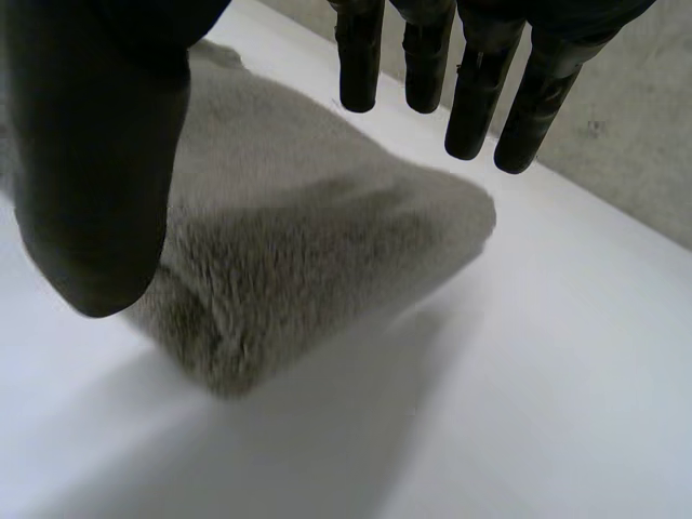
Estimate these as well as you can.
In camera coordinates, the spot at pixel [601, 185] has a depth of 0.579 metres.
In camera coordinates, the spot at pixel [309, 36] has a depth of 0.724 metres.
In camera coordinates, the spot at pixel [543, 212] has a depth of 0.445 metres.
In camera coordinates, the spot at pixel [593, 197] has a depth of 0.572 metres.
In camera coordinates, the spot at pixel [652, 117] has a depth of 0.527 metres.
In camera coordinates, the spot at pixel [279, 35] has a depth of 0.645 metres.
